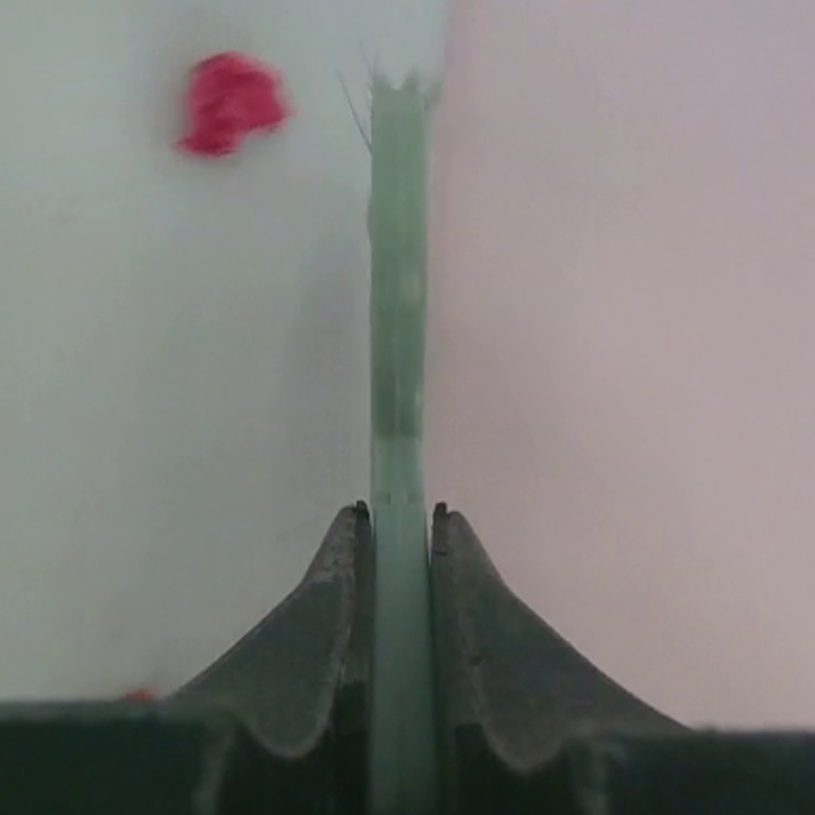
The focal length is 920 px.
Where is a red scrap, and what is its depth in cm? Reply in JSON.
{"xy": [236, 83], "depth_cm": 34.5}
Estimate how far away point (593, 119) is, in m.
0.427
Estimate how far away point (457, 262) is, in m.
0.468
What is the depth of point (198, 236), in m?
0.341
